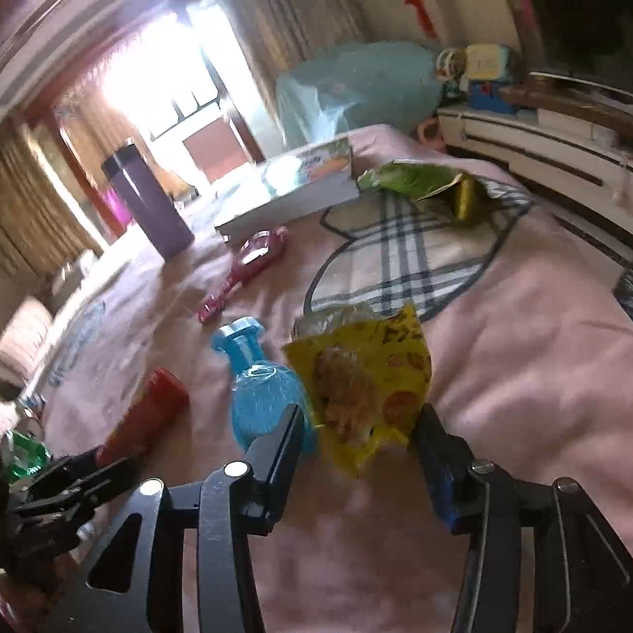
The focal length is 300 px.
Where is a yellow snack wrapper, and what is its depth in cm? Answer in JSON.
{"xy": [363, 374], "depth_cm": 10.1}
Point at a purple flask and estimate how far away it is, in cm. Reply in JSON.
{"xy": [125, 168], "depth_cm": 27.6}
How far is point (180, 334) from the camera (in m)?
0.233
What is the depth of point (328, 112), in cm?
121.8
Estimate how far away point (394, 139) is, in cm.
37.6
